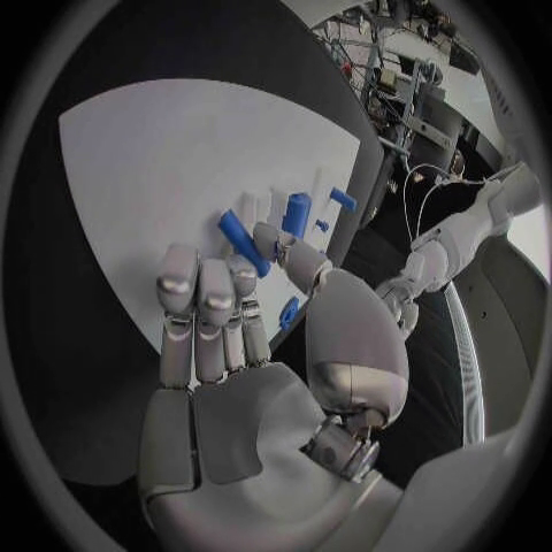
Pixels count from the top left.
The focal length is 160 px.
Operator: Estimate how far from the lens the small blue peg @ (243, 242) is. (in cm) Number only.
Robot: 11.9
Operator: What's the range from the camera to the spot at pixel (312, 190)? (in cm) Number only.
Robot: 18.8
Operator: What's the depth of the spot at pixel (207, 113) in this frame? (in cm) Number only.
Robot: 6.8
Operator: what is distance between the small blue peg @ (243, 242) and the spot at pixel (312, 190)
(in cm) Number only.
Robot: 12.4
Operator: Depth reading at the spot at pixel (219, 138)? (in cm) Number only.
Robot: 8.2
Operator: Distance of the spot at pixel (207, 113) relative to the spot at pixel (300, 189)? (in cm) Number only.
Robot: 12.7
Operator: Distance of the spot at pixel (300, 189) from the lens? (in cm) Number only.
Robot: 17.2
